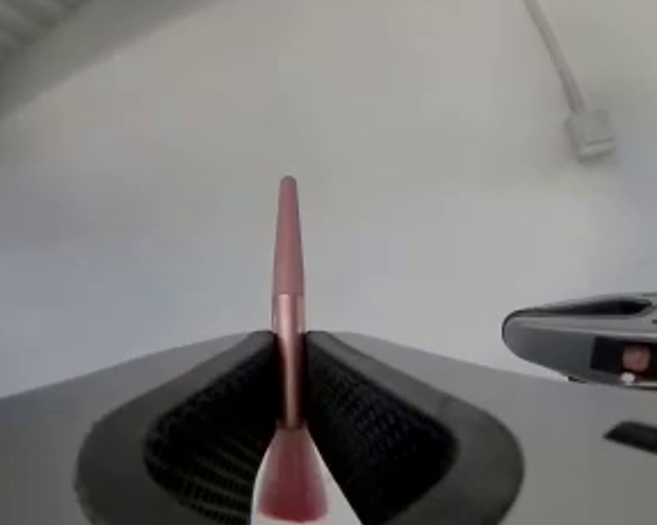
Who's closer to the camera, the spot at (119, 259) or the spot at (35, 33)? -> The spot at (119, 259)
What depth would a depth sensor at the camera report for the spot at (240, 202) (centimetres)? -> 82.6 cm
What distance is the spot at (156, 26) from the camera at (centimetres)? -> 95.6 cm
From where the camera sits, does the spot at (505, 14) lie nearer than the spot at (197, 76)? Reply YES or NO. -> YES
